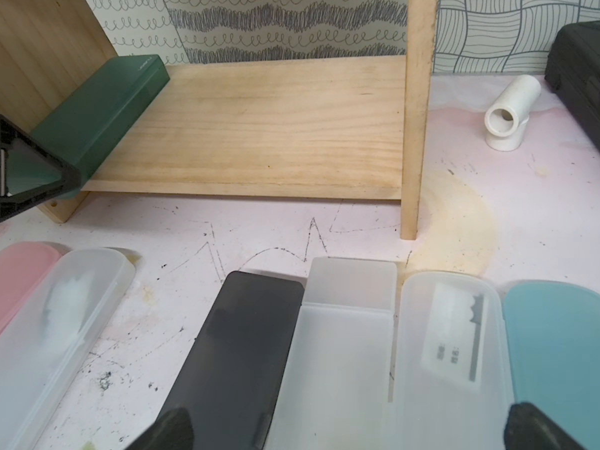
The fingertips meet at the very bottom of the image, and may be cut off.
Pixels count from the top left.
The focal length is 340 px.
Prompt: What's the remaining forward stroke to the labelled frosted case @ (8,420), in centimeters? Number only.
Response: 10.1

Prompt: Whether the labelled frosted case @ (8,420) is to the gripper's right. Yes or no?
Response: no

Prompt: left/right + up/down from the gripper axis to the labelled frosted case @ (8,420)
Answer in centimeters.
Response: left: 25.4 / down: 14.2

